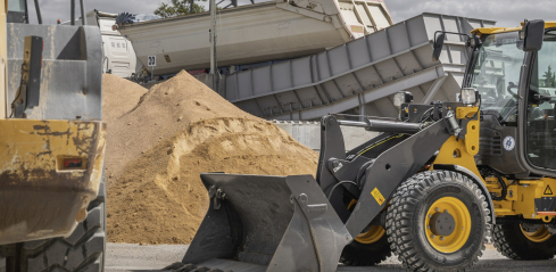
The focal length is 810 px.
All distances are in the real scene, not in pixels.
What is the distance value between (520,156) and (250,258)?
299 cm

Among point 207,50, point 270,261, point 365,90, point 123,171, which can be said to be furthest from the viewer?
point 207,50

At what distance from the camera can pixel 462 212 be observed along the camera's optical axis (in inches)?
303

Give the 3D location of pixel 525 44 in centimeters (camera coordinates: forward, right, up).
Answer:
(788, 247, 91)

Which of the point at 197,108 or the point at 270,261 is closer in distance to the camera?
the point at 270,261

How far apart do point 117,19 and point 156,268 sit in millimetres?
19365

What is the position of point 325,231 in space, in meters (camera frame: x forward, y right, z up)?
(7.12, 0.42, -0.84)

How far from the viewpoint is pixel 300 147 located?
1633cm

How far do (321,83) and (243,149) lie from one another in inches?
260

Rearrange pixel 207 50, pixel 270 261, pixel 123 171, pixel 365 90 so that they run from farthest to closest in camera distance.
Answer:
pixel 207 50 → pixel 365 90 → pixel 123 171 → pixel 270 261

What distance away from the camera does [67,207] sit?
12.5 feet

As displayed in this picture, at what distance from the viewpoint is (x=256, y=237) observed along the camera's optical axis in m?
7.95

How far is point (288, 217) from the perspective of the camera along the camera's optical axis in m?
7.46

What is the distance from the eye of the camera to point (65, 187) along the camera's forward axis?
3742mm

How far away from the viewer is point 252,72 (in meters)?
22.6

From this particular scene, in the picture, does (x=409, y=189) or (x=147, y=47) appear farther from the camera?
(x=147, y=47)

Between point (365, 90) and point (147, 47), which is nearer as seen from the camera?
point (365, 90)

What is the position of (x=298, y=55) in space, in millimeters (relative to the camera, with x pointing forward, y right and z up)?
(22765, 582, 2288)

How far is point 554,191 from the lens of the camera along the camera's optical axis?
865 cm

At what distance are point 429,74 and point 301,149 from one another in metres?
4.23

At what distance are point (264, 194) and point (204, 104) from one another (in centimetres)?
918

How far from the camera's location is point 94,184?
151 inches

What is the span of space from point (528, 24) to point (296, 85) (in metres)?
13.8
